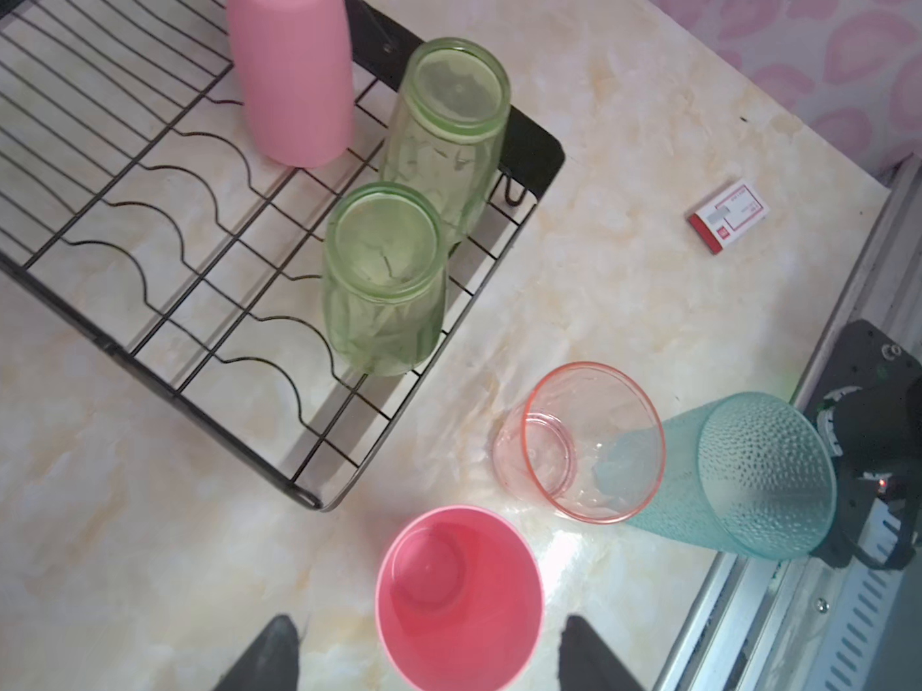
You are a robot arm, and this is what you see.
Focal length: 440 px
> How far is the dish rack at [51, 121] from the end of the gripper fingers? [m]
0.432 meters
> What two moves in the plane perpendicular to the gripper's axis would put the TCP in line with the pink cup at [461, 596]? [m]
right by 0.027 meters, then down by 0.159 meters
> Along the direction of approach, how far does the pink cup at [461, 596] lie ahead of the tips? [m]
0.144 meters
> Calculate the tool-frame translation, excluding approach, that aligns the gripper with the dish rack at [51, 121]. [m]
left by 0.272 meters, then up by 0.111 meters
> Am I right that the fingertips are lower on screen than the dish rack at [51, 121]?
yes
